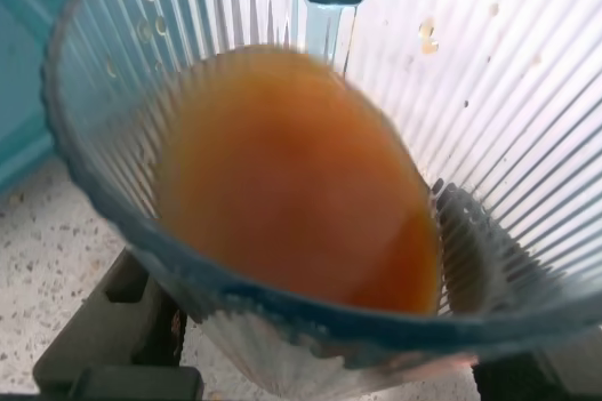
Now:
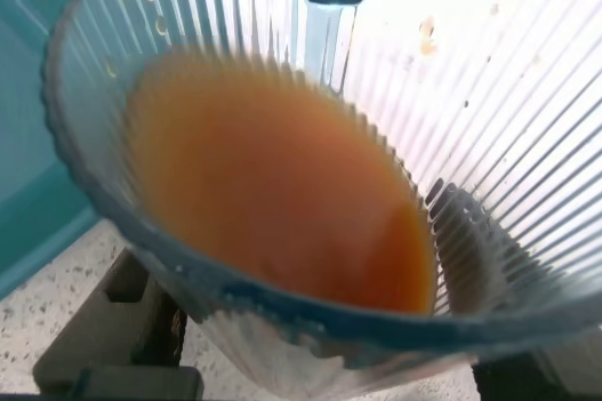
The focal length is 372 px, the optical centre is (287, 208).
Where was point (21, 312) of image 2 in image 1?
[5, 270]
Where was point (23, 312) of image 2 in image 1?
[8, 270]
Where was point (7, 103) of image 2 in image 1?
out of view
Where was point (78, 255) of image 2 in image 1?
[64, 213]
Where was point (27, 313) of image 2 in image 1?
[13, 271]
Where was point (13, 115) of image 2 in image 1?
out of view
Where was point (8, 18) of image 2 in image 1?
out of view
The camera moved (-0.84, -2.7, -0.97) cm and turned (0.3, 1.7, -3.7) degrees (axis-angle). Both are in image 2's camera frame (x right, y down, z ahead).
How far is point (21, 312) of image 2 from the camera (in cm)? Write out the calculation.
Same point in image 1: (5, 270)
Lens distortion: small
With the camera's turn undone = (5, 270) rotated by (-0.3, -1.7, 3.7) degrees = (-17, 254)
Disparity in y = 254 - 312 = -58 px
Pixels from centre = 254 - 208 = 46 px
Depth = (focal length * move down - pixels from centre * move ahead) / disparity = (372 * (-2.7) - 46 * (-0.97)) / (-58) = (-1004.4 - (-44.62)) / (-58) = -959.78 / (-58) = 16.5 cm
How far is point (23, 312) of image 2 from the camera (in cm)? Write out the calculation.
Same point in image 1: (8, 270)
Lens distortion: small
With the camera's turn undone = (8, 270) rotated by (-0.3, -1.7, 3.7) degrees = (-13, 255)
Disparity in y = 255 - 312 = -57 px
Pixels from centre = 255 - 208 = 47 px
Depth = (focal length * move down - pixels from centre * move ahead) / disparity = (372 * (-2.7) - 47 * (-0.97)) / (-57) = (-1004.4 - (-45.59)) / (-57) = -958.81 / (-57) = 16.8 cm
